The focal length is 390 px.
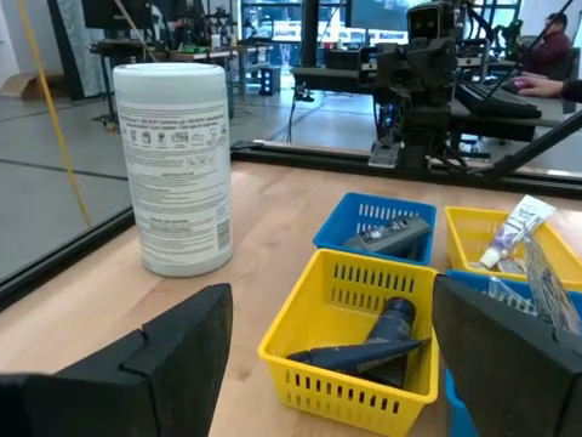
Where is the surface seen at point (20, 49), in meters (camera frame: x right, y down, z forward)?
(-3.453, -2.155, 5.001)

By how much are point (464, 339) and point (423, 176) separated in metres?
0.69

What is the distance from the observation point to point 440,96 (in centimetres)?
65.3

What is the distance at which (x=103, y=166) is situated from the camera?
3.27m

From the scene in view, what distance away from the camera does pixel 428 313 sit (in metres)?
0.33

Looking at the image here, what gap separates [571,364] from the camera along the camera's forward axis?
6.0cm

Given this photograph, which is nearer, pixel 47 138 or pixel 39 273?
pixel 39 273

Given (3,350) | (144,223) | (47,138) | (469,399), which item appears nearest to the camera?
(469,399)

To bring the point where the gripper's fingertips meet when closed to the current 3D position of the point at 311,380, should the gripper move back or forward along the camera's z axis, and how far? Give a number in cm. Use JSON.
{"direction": "forward", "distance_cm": 13.7}

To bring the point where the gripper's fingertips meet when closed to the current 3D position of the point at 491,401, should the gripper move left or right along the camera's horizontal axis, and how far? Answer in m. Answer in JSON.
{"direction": "right", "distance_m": 0.030}

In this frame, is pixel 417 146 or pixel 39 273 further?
pixel 417 146

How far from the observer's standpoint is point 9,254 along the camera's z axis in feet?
6.41

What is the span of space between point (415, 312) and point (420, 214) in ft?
0.57

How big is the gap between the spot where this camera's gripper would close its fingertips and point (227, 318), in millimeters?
30

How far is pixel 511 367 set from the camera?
7.2 centimetres

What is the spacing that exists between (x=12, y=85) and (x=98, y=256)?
20.009 feet

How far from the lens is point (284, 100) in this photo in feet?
14.38

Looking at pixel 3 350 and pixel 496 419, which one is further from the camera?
pixel 3 350

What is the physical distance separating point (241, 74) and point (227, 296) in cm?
461.5

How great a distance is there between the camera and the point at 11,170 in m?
3.09

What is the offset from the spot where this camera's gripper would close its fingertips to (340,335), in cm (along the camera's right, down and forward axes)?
(3.3, 8.4, 23.7)

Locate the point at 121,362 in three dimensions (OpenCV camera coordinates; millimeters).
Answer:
(-27, 23, 63)

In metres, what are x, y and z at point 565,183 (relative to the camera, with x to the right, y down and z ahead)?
(0.489, -0.061, 0.689)

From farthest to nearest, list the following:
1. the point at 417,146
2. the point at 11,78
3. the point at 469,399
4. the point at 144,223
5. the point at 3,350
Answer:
1. the point at 11,78
2. the point at 417,146
3. the point at 144,223
4. the point at 3,350
5. the point at 469,399

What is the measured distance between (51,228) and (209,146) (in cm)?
223.3

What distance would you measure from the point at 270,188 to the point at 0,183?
116.86 inches

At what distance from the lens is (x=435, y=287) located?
0.344ft
